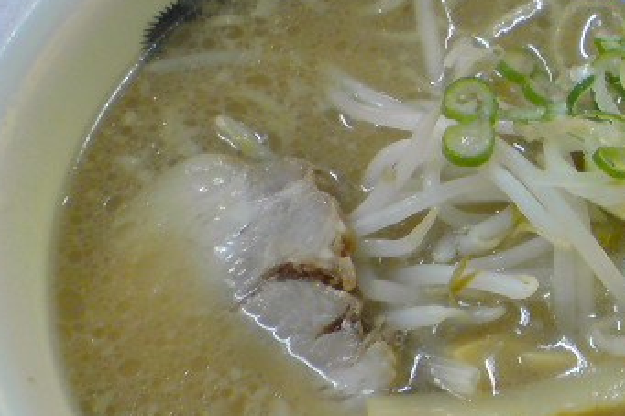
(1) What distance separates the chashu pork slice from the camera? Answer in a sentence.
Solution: It's 12.4 inches away.
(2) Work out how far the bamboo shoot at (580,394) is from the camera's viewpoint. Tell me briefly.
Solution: About 11.8 inches from the camera.
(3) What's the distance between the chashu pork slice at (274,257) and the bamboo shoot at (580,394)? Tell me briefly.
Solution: About 2.6 inches.
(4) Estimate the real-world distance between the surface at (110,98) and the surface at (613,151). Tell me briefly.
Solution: About 4.2 inches apart.
